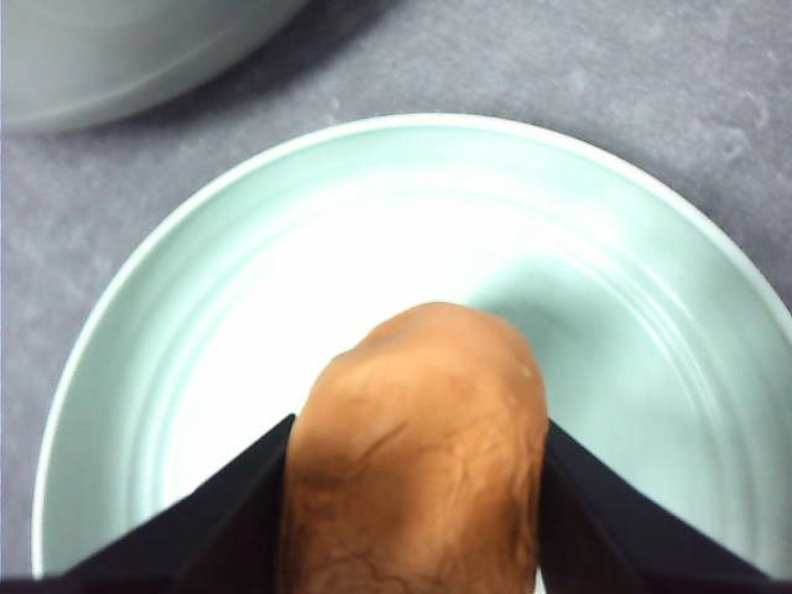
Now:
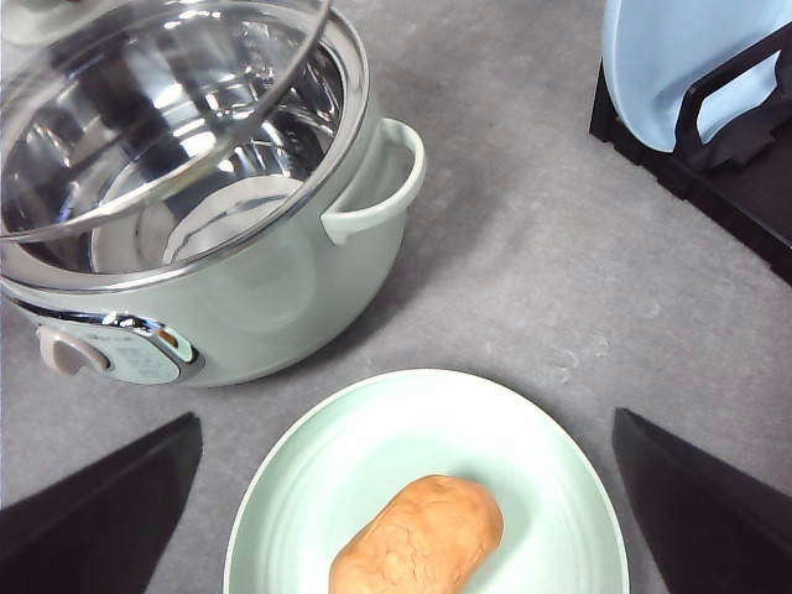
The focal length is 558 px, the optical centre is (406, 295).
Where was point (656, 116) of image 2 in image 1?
out of view
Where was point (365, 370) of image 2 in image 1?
[327, 120]
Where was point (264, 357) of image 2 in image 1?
[87, 66]
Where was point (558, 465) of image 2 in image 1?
[711, 331]
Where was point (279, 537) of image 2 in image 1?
[155, 418]
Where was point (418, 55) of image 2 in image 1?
out of view
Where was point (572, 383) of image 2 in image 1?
[750, 160]
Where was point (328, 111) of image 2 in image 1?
out of view
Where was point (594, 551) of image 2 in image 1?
[764, 504]
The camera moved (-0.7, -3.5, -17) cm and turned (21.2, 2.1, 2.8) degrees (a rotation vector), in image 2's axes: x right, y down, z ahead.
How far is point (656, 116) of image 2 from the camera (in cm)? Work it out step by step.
Same point in image 1: out of view, so can't triangulate
Estimated depth ≈ 38.1 cm
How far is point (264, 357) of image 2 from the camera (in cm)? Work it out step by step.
Same point in image 1: (87, 66)
Lens distortion: small
With the camera's turn undone = (87, 66) rotated by (-21.2, -2.1, -2.8) degrees = (78, 297)
Disparity in x = 78 - 264 = -186 px
Pixels from centre = 78 - 406 = -328 px
Depth = (focal length × move right - pixels from centre × move ahead) / disparity = (558 × (-0.7) - (-328) × (-17)) / (-186) = (-390.6 - 5576) / (-186) = -5966.6 / (-186) = 32.1 cm
